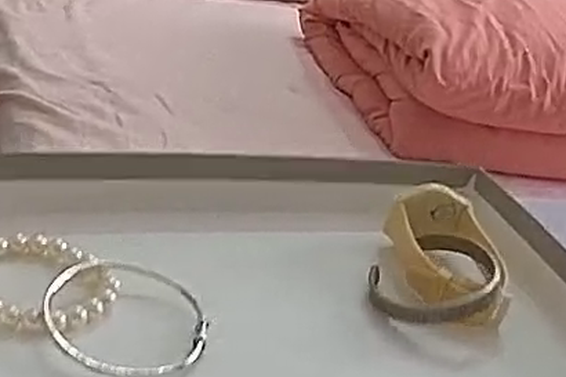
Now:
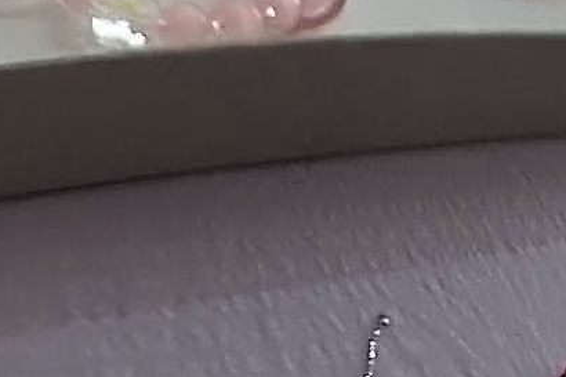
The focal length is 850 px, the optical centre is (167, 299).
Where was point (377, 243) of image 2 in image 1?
out of view
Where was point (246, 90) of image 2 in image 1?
out of view
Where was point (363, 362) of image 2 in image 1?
out of view
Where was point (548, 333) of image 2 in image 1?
out of view
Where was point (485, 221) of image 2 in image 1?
out of view
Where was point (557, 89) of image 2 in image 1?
out of view
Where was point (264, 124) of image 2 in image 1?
out of view
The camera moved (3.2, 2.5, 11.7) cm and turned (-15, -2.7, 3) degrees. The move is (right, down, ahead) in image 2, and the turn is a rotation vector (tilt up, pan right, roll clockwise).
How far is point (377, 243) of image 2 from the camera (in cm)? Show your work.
Same point in image 1: out of view, so can't triangulate
Depth by eye: about 17.4 cm
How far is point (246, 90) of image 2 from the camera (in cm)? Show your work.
Same point in image 1: out of view, so can't triangulate
Depth by eye: about 16.4 cm
